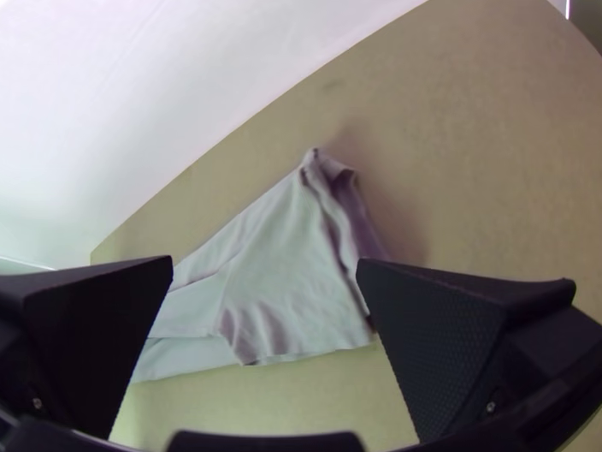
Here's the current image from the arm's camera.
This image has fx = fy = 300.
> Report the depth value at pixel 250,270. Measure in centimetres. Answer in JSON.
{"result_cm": 34.6}
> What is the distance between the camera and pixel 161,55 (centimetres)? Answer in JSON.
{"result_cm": 30.3}
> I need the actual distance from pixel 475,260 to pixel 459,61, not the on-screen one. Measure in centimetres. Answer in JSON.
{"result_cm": 20.0}
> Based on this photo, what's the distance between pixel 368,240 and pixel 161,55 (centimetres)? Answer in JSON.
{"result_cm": 33.9}
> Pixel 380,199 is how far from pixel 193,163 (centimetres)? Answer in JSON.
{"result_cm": 34.9}
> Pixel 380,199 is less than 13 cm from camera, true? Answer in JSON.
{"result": false}
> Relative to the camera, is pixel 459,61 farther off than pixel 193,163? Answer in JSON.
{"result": false}
